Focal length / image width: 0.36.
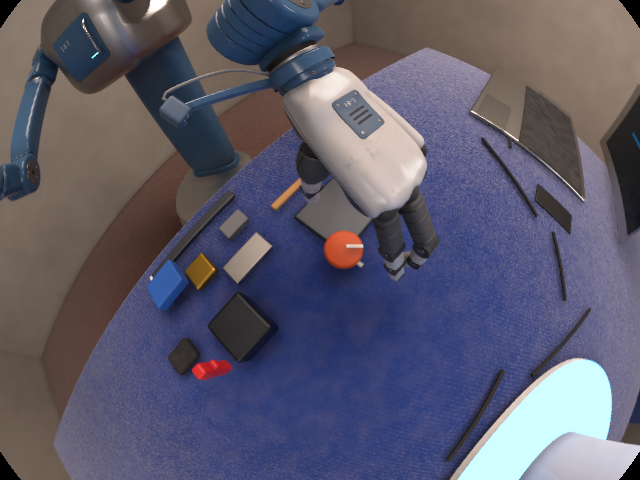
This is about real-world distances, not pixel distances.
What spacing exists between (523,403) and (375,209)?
0.469 meters

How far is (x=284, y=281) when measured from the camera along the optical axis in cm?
41.6

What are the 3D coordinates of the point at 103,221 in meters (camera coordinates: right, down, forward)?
(-1.997, -0.171, 1.465)

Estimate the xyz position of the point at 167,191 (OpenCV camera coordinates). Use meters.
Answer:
(-1.239, -0.394, 1.569)

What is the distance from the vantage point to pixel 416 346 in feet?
1.125

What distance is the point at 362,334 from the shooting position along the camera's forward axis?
0.363m

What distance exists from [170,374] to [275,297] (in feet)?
0.964

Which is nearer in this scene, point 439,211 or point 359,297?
point 359,297

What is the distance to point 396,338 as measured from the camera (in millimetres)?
353

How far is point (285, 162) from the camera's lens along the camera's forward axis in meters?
0.535

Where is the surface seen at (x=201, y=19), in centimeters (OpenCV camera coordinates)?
(-95.8, -178.2, 107.5)

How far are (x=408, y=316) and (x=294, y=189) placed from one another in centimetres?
34.0

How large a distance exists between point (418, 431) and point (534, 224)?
1.748 feet

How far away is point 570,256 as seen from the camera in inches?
13.73

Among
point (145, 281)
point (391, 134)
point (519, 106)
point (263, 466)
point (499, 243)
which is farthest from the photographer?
point (519, 106)

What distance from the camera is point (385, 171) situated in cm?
17.5

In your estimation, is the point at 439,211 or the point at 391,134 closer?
the point at 391,134

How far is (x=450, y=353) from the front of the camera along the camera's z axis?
0.328 meters

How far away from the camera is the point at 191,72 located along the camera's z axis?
0.644 meters

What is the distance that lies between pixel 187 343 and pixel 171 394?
0.452ft

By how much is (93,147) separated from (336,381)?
84.89 inches

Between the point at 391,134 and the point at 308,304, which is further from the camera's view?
the point at 308,304

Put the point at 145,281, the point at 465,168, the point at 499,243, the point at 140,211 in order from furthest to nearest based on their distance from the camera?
the point at 140,211 → the point at 465,168 → the point at 145,281 → the point at 499,243
